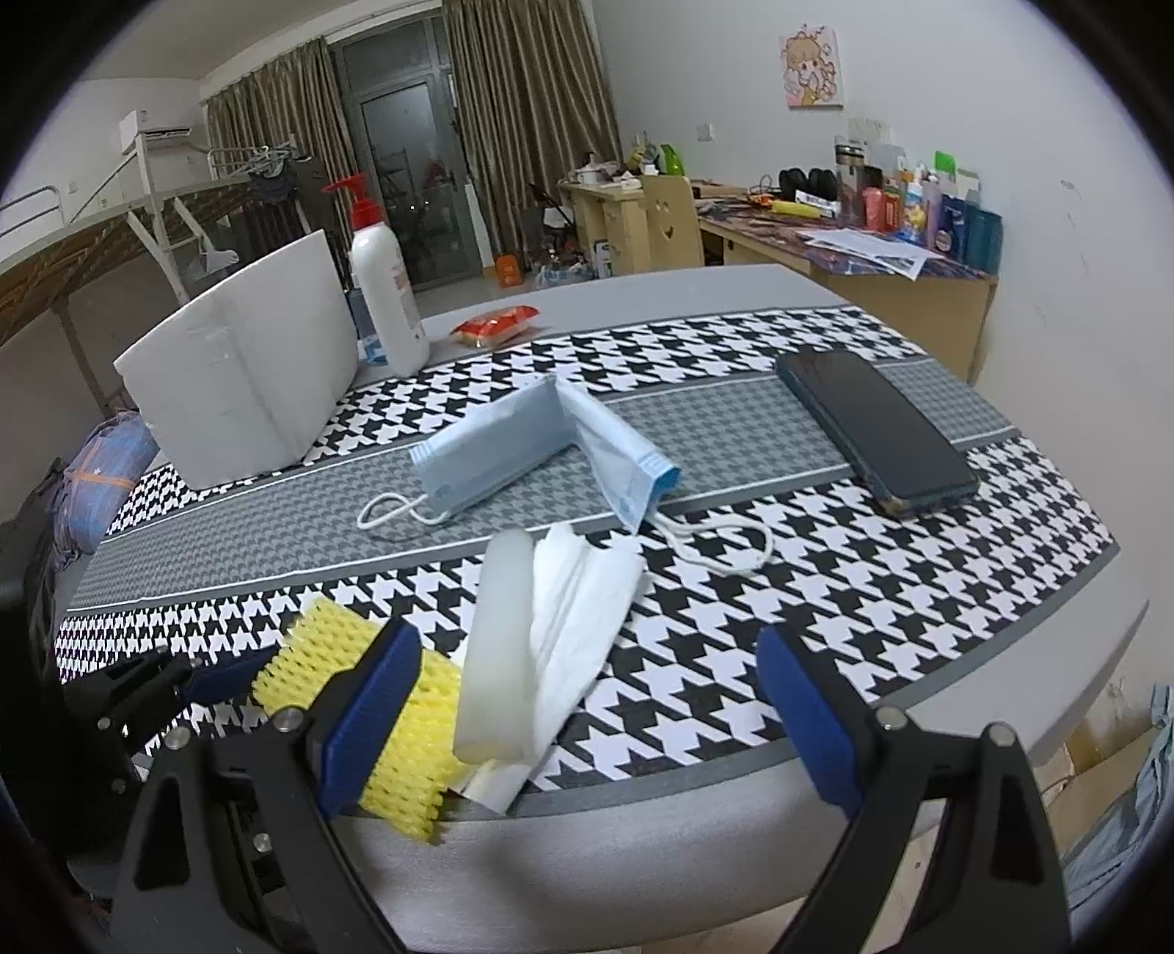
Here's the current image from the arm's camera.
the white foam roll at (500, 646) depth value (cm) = 15.7
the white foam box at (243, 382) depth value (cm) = 24.8
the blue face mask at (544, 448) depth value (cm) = 25.2
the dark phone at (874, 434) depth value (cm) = 22.0
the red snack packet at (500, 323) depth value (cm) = 38.1
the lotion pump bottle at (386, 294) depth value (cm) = 32.9
